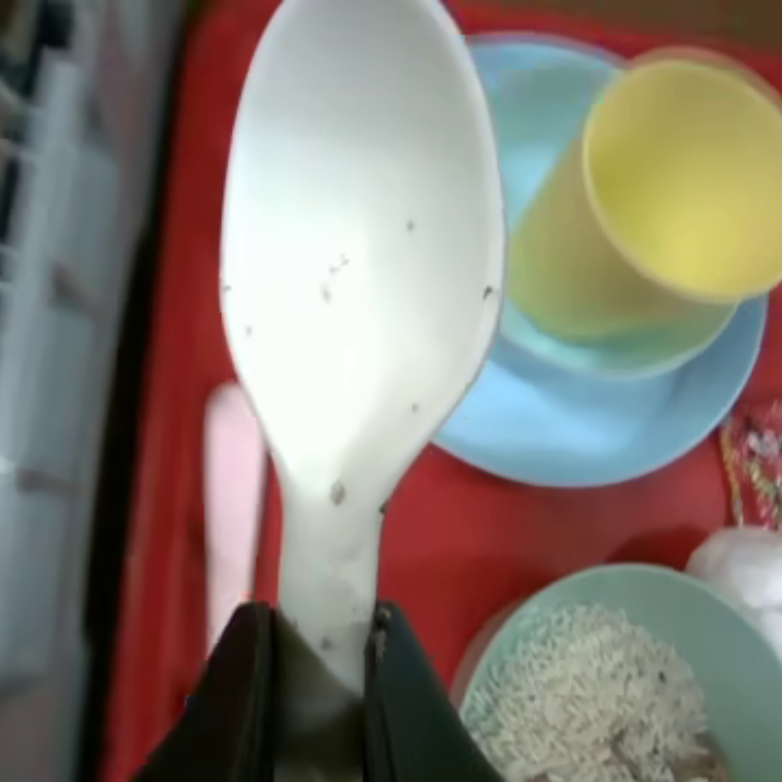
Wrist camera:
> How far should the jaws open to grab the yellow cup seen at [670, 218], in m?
0.071 m
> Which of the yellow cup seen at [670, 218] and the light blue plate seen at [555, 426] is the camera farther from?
the light blue plate
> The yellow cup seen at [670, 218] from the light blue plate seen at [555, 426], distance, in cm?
9.0 cm
